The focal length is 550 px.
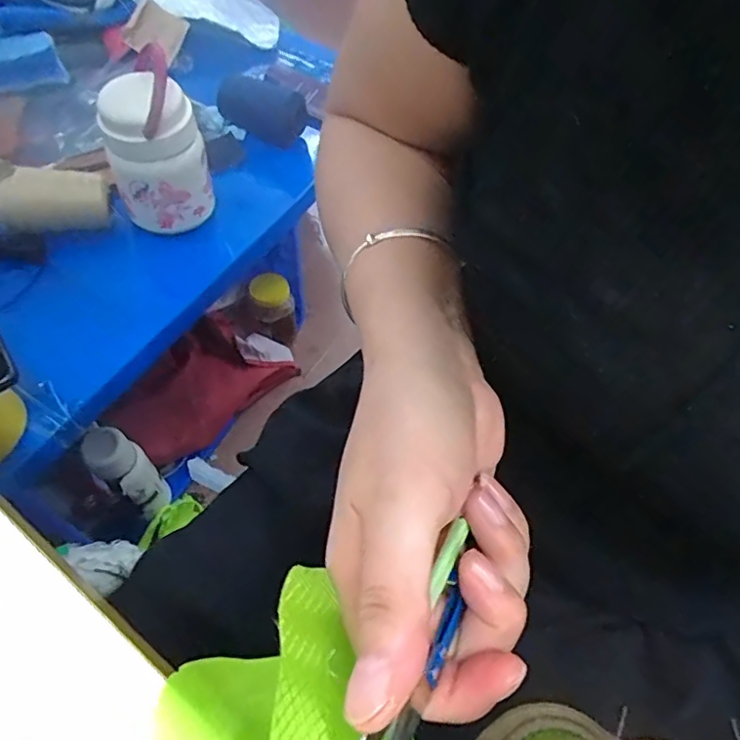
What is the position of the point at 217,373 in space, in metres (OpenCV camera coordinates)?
(-0.262, 0.006, 0.946)

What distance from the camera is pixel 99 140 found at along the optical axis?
644 millimetres

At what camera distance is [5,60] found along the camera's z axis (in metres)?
0.685

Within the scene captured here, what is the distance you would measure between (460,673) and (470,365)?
106 mm

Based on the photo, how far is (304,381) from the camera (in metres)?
1.058

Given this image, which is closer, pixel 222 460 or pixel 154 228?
pixel 154 228

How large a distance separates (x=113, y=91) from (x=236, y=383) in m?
0.531

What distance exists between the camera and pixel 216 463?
0.969 meters

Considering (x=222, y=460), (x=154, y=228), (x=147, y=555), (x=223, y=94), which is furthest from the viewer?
(x=222, y=460)

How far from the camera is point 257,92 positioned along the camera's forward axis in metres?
0.758

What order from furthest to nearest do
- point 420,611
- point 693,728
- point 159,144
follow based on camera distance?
point 159,144
point 693,728
point 420,611

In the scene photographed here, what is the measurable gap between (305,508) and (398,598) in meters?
0.233

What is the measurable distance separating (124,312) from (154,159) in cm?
19.0

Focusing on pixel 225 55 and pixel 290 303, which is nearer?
pixel 225 55

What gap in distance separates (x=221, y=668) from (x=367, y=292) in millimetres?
159

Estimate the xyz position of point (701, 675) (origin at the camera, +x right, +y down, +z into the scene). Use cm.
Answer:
(19.1, 17.6, 31.9)

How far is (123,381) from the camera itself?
0.522 metres

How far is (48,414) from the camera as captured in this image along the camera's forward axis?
484 millimetres

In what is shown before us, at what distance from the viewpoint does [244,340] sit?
38.40 inches

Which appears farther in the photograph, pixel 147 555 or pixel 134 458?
pixel 134 458

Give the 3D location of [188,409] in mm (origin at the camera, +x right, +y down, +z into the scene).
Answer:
(-301, 66, 919)

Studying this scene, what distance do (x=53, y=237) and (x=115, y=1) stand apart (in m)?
0.429

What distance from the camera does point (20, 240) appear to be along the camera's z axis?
0.574m
